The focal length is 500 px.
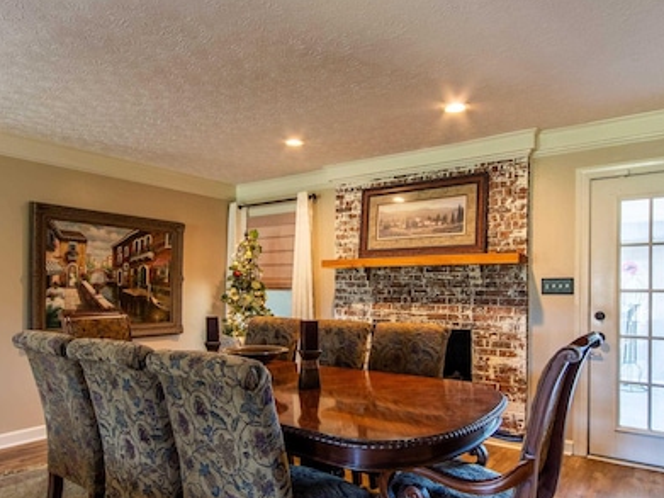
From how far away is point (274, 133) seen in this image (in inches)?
151

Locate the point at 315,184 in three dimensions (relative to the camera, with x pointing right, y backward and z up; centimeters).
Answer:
(-18, -507, 64)

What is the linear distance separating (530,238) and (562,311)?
0.59 m

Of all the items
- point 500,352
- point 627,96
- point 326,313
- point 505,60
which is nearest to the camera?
point 505,60

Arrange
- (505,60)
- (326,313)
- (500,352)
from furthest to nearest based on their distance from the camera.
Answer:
(326,313)
(500,352)
(505,60)

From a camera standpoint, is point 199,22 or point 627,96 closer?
point 199,22

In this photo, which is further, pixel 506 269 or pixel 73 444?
pixel 506 269

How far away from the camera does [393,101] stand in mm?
3186

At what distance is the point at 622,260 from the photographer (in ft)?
11.5

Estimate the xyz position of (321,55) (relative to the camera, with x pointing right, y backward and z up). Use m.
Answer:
(-0.05, -2.58, 0.97)

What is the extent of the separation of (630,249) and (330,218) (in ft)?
8.37

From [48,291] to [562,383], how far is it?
12.7 feet

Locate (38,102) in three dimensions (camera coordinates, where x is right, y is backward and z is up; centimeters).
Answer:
(-189, -323, 93)

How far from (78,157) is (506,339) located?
151 inches

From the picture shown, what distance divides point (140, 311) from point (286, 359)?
2154 millimetres

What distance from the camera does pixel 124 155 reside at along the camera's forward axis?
4.47 m

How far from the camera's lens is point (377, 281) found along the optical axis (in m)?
4.51

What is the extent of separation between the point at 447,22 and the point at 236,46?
99 centimetres

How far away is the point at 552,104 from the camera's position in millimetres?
3226

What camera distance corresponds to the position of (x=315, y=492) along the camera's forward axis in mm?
1666

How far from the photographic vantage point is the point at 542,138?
12.4 feet

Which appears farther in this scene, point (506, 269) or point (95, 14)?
point (506, 269)

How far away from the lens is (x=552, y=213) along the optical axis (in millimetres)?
3767
